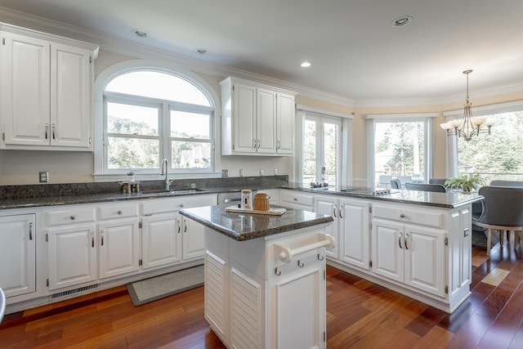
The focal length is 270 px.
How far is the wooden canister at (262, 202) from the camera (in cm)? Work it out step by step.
Edge pixels: (261, 192), (261, 211)
Physical size ≈ 12.5 cm
Size in the image = 211 - 192 = 19 px
Distance from the camera = focal length * physical size / size in the image = 270 * 12.5 / 19 = 177.6 cm
